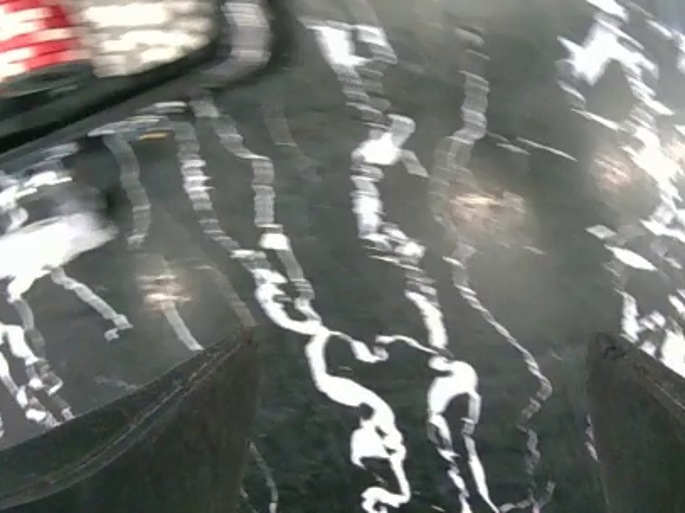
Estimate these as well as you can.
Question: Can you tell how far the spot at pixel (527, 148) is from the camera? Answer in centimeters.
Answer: Looks like 25.6 centimeters.

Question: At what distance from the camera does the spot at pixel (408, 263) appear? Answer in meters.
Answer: Approximately 0.282 meters.

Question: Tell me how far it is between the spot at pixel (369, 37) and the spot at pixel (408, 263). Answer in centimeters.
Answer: roughly 8.5 centimeters

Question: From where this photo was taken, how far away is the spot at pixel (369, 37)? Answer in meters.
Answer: The camera is 0.256 meters from the spot at pixel (369, 37).

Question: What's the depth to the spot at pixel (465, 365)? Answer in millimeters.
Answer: The camera is 292 millimeters from the spot at pixel (465, 365).

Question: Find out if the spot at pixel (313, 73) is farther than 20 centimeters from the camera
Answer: Yes.

